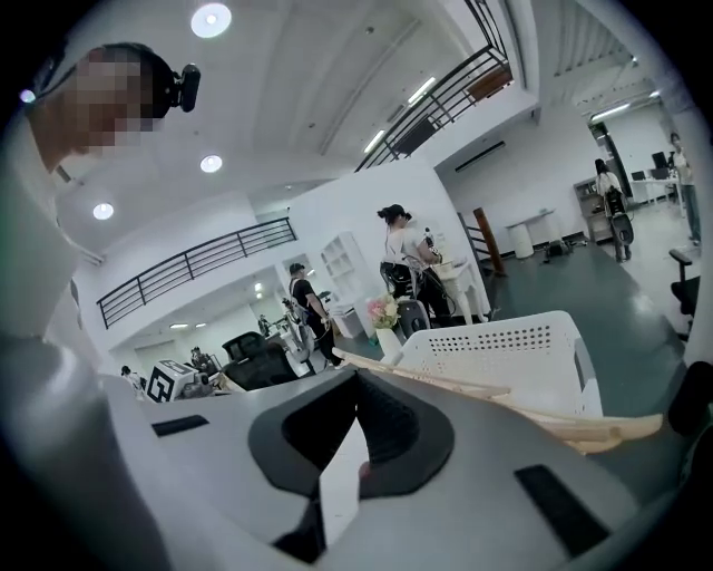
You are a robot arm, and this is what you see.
Input: Give the depth of point (357, 223) relative to the camera. In m, please. Return JSON.
Output: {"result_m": 2.68}
Input: farther from camera: the basket @ (507, 356) than point (462, 312)? Return JSON.
Output: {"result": false}
Input: Which has more distance from the camera: point (462, 210) or point (276, 173)? Return JSON.
Output: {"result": "point (276, 173)"}
